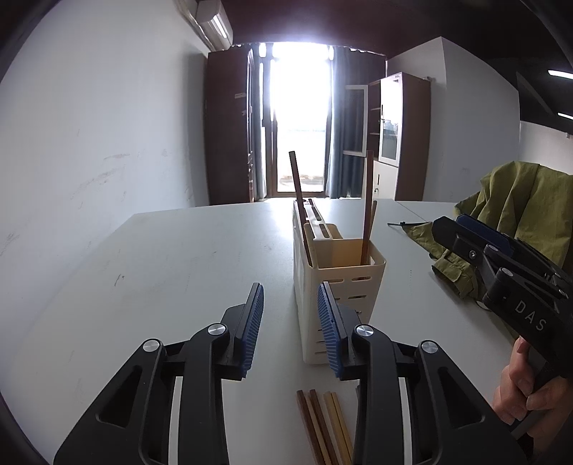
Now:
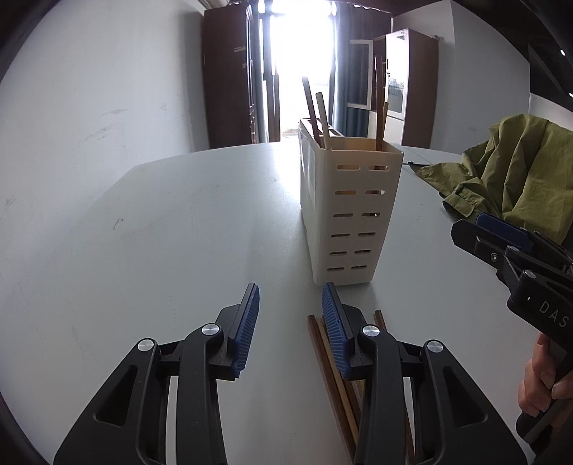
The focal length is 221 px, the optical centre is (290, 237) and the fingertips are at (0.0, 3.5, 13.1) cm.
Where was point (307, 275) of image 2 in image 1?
[297, 353]
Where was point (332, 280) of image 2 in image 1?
[319, 360]
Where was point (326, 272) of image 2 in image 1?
[313, 355]
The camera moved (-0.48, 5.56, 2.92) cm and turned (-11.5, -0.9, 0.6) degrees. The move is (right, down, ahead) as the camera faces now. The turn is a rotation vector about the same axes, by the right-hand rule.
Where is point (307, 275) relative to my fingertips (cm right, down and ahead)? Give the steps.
In image 1: (297, 353)
Lens distortion: too large to triangulate
Depth by eye ≈ 27.4 cm
Right of the camera = (x - centre x) · depth / focal length = (307 - 290) · 27.4 / 221 = 2.1 cm
Down from the camera = (y - centre y) · depth / focal length = (275 - 237) · 27.4 / 221 = 4.7 cm
From the fingertips = (right, down, depth) - fingertips = (2.1, 4.7, 27.4) - (0.0, 3.5, 13.1) = (2.1, 1.2, 14.3) cm
Between the fingers? no
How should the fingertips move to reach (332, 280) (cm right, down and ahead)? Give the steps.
In image 1: (319, 360)
Lens distortion: too large to triangulate
Depth by eye ≈ 24.7 cm
Right of the camera ≈ 4.8 cm
Down from the camera ≈ 5.0 cm
From the fingertips = (right, down, depth) - fingertips = (4.8, 5.0, 24.7) - (0.0, 3.5, 13.1) = (4.8, 1.5, 11.6) cm
Between the fingers? no
